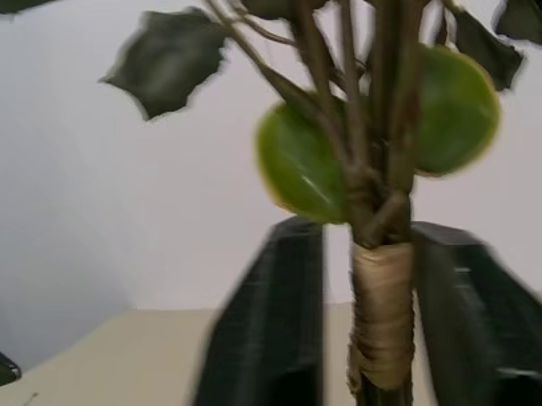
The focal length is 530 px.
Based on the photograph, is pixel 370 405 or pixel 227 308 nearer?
pixel 227 308

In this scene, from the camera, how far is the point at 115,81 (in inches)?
4.35

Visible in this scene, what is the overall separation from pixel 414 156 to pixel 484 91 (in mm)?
18

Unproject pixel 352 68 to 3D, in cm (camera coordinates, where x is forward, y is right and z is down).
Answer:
(8.9, 1.4, -2.3)

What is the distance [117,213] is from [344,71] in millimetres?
799

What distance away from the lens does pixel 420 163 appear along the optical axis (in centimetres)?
9.8

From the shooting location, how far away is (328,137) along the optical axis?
94mm

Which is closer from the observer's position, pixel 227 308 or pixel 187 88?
pixel 227 308

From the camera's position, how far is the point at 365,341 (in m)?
0.101

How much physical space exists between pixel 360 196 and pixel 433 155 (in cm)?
1.6

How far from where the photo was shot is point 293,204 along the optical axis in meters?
0.098

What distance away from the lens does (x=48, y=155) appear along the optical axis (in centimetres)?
86.8

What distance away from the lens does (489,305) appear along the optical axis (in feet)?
0.225

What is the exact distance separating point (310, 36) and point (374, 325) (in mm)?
54

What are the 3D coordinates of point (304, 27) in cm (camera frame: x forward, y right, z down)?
(8.8, 0.6, -3.0)

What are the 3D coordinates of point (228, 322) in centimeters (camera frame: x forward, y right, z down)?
(7.2, -0.6, 1.6)

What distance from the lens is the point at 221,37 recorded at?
0.338 ft

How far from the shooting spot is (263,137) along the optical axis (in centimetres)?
10.0

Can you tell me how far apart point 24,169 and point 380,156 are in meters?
0.910

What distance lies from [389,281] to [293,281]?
24 millimetres
